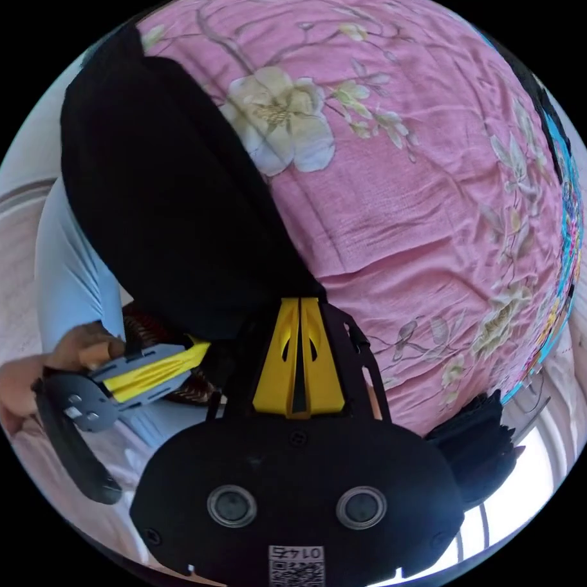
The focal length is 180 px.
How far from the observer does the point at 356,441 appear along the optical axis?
4.1 cm

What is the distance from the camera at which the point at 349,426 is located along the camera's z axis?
4.5cm

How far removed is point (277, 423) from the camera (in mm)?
47

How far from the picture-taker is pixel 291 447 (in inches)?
1.61
